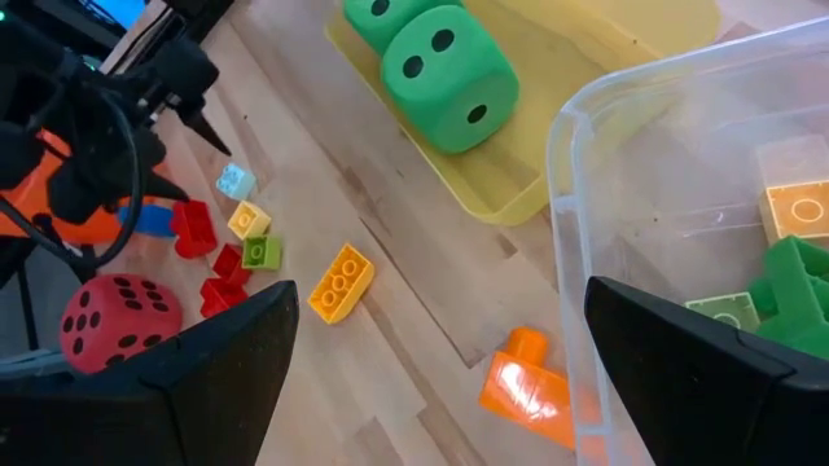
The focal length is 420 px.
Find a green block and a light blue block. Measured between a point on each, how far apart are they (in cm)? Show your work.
Green block: pixel (450, 79), depth ≈ 28.5 cm
Light blue block: pixel (237, 180), depth ≈ 45.3 cm
Offset across the image ≈ 21.8 cm
Depth offset = 45.3 - 28.5 = 16.8 cm
Total distance = √(offset across the image² + depth offset²) = √(21.8² + 16.8²) = 27.5 cm
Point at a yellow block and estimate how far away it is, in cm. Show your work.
Location: (350, 276)
Edges: (321, 317), (362, 256)
Apparent size = √((362 - 321)² + (317 - 256)²) = 73 px
Physical size ≈ 6.3 cm
Distance from the camera = focal length · physical size / apparent size = 420 · 6.3 / 73 = 36.2 cm
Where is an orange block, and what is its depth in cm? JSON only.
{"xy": [525, 394], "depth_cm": 26.8}
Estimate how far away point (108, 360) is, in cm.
41.5
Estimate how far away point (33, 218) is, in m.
0.436
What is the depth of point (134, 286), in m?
0.449
